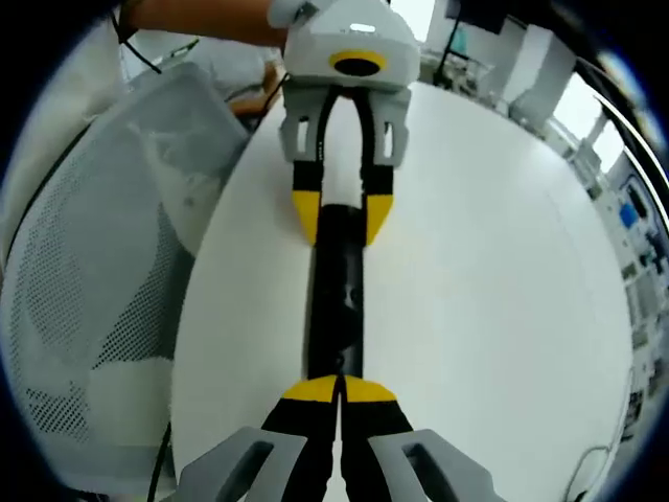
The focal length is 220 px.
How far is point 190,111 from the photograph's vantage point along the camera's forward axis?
0.175 meters

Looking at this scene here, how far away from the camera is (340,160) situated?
23.7 cm

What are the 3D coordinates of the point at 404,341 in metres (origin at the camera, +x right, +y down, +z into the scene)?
(0.051, 0.056, 0.157)

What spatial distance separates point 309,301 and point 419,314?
8.8 cm

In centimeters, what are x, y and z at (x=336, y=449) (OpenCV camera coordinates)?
(0.0, 12.8, 11.8)

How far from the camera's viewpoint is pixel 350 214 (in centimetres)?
18.5

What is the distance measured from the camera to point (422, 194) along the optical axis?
226 mm

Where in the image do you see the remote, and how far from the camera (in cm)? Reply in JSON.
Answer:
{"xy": [337, 303], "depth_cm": 15.1}

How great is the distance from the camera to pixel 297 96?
120 mm

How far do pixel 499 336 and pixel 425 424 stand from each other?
108mm

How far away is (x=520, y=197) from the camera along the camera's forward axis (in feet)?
0.850

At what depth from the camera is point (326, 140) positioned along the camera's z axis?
25.4 centimetres

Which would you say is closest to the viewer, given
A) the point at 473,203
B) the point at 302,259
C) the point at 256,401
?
the point at 256,401

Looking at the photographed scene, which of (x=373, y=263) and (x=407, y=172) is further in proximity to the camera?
(x=407, y=172)

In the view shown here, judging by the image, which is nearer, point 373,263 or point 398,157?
point 398,157

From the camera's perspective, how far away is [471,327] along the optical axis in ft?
0.540

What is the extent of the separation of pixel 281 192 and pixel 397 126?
0.128 m
